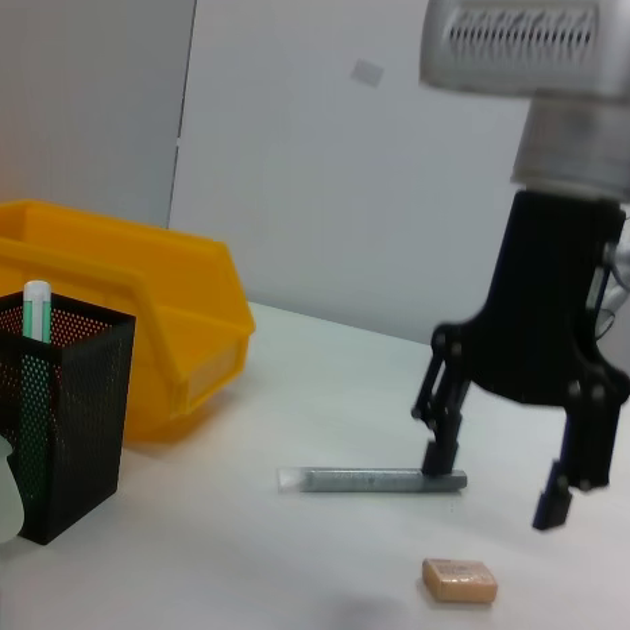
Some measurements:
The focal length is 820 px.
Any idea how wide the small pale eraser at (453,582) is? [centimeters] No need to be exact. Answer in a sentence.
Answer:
The span of the small pale eraser at (453,582) from edge to edge is 2 cm.
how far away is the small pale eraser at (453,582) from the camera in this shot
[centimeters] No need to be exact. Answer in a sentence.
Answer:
In camera coordinates, the small pale eraser at (453,582) has a depth of 42 cm.
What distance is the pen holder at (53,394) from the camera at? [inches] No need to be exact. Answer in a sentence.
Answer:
The pen holder at (53,394) is at a depth of 16 in.
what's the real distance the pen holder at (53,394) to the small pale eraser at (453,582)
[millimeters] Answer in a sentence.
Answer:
The Euclidean distance from the pen holder at (53,394) to the small pale eraser at (453,582) measures 223 mm.
